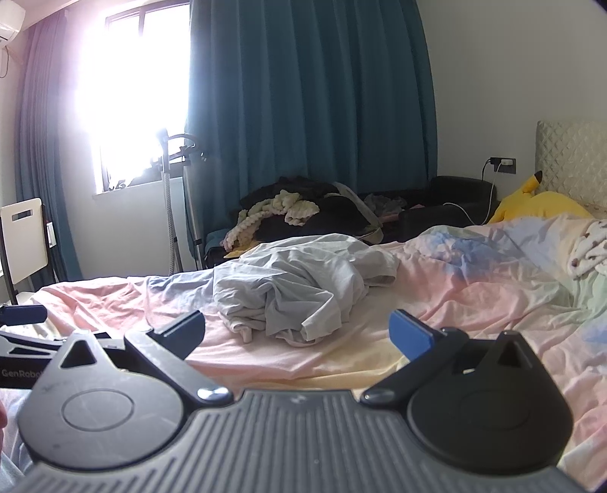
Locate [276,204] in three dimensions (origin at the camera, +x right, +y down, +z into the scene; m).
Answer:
(-0.100, -0.207, 1.450)

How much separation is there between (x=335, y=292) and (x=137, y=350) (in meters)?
0.428

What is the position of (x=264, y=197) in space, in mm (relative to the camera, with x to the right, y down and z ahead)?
(-177, -273, 1612)

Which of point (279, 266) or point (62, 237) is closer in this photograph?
point (279, 266)

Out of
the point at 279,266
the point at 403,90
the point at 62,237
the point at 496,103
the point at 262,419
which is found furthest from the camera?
the point at 403,90

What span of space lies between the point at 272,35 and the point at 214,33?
1.179ft

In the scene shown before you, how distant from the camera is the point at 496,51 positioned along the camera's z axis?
0.989m

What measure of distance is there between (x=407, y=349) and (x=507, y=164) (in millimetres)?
1609

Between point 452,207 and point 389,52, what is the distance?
1231 millimetres

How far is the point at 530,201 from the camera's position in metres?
0.705

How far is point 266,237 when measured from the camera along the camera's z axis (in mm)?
1371

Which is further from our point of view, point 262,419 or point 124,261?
point 124,261

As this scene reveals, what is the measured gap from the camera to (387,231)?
1.390 m

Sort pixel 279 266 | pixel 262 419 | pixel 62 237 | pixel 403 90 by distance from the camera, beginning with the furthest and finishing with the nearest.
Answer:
pixel 403 90
pixel 62 237
pixel 279 266
pixel 262 419

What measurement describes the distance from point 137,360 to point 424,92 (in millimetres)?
2186

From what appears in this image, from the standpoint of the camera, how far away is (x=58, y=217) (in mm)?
1376

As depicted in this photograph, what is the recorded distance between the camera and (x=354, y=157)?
1664 millimetres

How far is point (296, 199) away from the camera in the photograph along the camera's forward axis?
4.679 feet

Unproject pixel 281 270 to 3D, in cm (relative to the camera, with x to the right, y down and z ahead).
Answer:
(-2.5, 4.5, 49.6)

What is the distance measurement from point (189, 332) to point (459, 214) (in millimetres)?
1324

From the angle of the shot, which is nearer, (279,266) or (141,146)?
(279,266)

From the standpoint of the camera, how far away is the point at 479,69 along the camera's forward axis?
117.5 cm

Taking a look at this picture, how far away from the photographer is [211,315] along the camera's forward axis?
1.632ft
